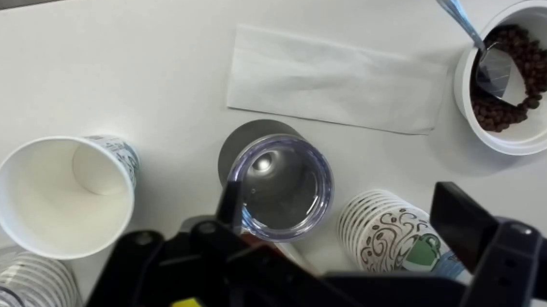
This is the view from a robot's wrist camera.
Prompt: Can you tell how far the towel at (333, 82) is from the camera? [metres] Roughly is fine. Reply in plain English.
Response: The towel at (333, 82) sits 0.37 m from the camera.

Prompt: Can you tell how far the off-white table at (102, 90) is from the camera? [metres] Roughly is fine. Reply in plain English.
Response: The off-white table at (102, 90) sits 0.34 m from the camera.

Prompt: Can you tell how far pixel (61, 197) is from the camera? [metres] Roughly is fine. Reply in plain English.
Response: Pixel (61, 197) sits 0.30 m from the camera.

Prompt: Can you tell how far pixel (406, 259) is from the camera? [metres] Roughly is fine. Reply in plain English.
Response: Pixel (406, 259) sits 0.30 m from the camera.

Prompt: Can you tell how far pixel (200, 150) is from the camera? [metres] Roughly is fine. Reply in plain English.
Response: Pixel (200, 150) sits 0.37 m from the camera.

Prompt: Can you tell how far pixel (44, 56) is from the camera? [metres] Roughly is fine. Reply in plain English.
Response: Pixel (44, 56) sits 0.33 m from the camera.

